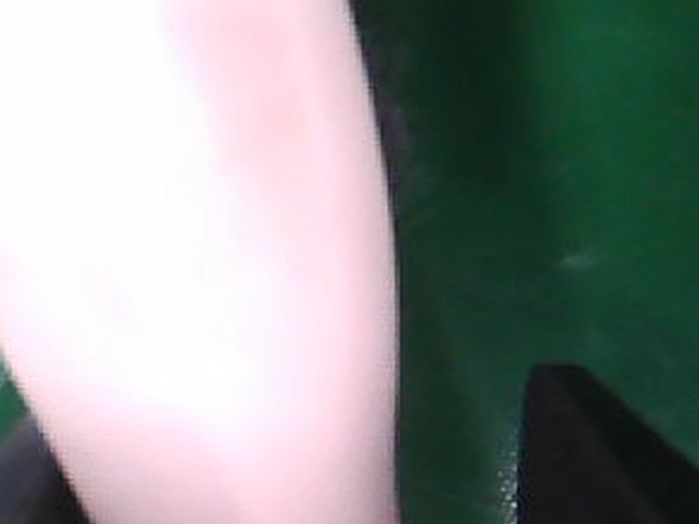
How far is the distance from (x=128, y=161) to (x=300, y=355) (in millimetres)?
21

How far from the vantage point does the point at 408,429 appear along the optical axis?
0.550ft

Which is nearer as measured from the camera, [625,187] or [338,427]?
[338,427]

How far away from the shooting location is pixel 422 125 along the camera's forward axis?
15.0 cm

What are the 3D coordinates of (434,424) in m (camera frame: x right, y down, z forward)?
(0.012, 0.023, 0.169)

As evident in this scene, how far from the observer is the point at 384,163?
144 mm

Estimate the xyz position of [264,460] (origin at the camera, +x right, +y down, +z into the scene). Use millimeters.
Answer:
(-7, 16, 96)

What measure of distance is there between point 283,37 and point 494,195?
0.072 meters

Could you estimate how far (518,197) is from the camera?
0.154 metres

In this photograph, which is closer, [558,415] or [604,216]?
[558,415]

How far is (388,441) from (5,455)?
0.033 meters

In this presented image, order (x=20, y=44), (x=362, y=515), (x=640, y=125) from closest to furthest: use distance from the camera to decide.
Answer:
(x=20, y=44), (x=362, y=515), (x=640, y=125)

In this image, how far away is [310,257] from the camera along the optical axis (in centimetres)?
9.2

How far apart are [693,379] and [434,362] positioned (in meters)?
0.035

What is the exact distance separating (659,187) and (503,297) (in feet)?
0.082

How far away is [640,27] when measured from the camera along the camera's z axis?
144mm

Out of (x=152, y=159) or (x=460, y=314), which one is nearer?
(x=152, y=159)

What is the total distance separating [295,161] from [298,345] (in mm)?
15

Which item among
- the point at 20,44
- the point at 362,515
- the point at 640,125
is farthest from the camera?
the point at 640,125

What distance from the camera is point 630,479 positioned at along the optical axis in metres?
0.095

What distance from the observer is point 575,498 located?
0.103 metres

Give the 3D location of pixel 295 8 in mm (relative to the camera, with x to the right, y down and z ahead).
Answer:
(-4, -19, 87)

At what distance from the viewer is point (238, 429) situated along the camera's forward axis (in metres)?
0.094
